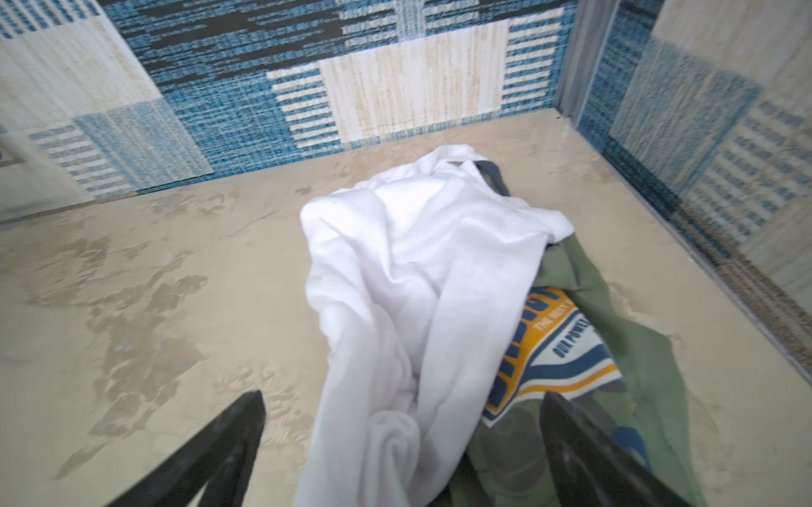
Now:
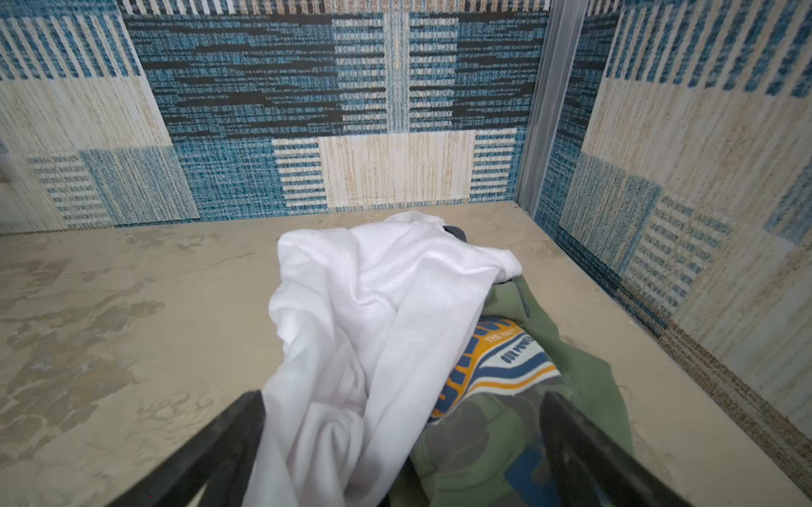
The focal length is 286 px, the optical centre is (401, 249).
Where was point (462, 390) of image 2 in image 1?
[513, 385]
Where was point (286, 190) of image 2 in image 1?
[294, 130]
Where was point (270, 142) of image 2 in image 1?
[266, 76]
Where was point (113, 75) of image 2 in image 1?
[70, 20]
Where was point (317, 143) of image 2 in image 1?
[318, 69]
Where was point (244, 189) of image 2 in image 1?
[250, 136]
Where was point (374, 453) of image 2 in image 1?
[432, 451]
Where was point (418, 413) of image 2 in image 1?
[470, 412]
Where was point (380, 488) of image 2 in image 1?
[439, 481]
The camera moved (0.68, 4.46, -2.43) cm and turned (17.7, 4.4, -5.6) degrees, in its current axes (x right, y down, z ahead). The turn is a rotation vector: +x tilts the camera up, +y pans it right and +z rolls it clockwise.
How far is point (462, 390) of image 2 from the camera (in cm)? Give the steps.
Same point in image 1: (513, 385)
Lens distortion: small, but non-square pixels can throw off triangulation
Estimated depth ≈ 14.8 cm
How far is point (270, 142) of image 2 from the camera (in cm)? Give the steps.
Same point in image 1: (266, 76)
Lens distortion: small, but non-square pixels can throw off triangulation
Estimated depth ≈ 44.0 cm
